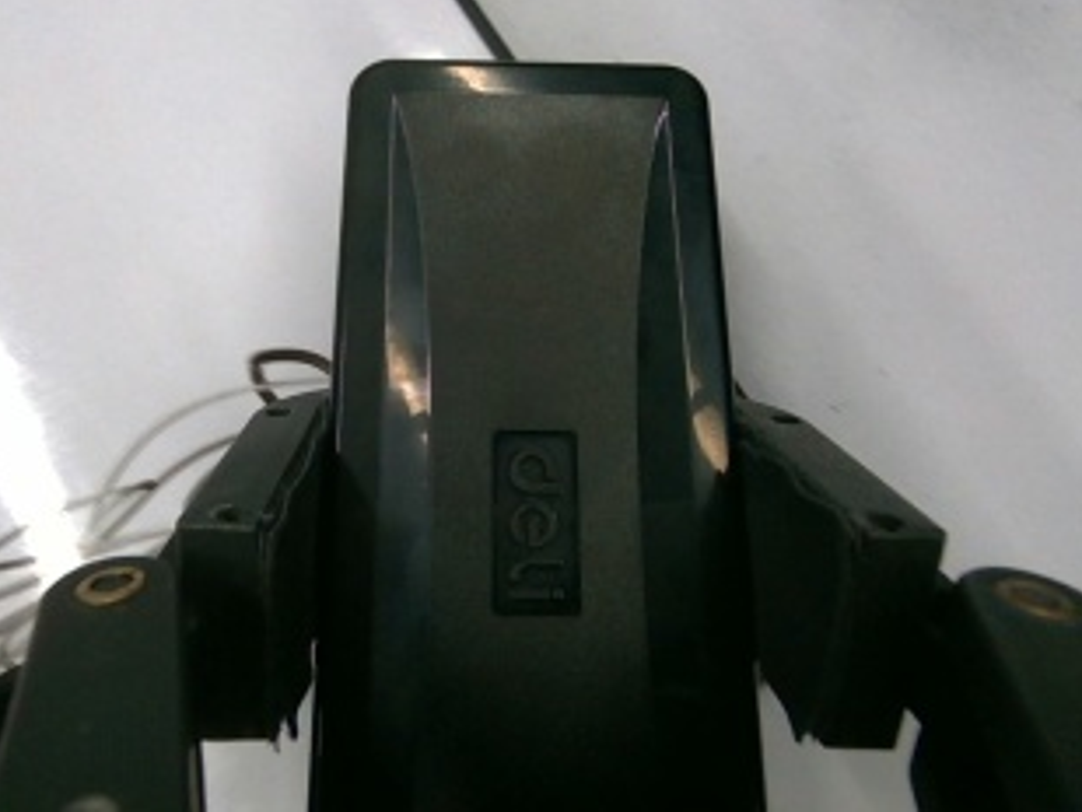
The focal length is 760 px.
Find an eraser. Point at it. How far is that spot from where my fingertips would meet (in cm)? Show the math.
Where the fingertips would meet: pixel (503, 436), depth ≈ 11.2 cm
Eraser: pixel (526, 446), depth ≈ 7.9 cm
Ahead = object depth - fingertip depth = 7.9 - 11.2 = -3.3 cm
Right of the fingertips ≈ 0.0 cm
Down from the fingertips ≈ -0.1 cm
Distance = √(ahead² + right² + down²) = √((-3.3)² + 0.0² + (-0.1)²) = 3.3 cm
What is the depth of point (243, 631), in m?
0.065
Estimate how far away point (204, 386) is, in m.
0.121
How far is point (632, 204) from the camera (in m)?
0.086
